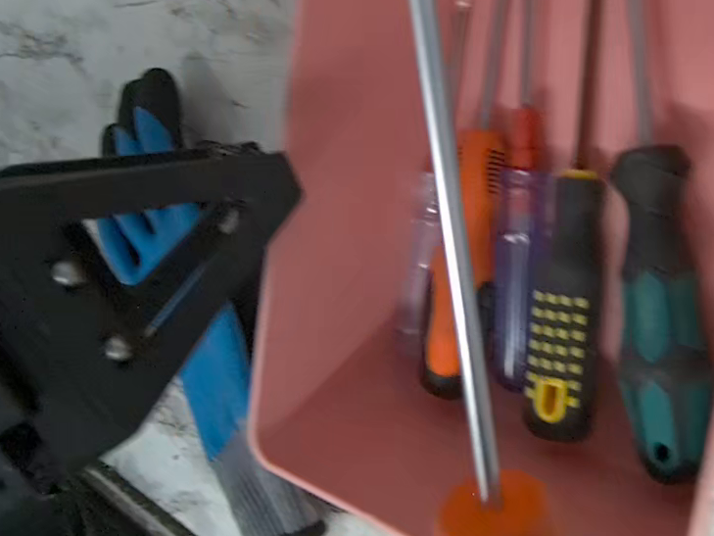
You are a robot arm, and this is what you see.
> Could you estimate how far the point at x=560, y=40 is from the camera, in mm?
It's roughly 240 mm from the lens.
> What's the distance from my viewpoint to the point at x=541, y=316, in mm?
Approximately 230 mm.
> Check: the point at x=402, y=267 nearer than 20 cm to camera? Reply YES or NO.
NO
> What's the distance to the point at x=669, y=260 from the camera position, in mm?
I'd say 199 mm.
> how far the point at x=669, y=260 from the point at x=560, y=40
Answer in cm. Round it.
Looks like 9 cm.
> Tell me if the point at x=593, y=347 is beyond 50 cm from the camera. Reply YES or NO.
NO
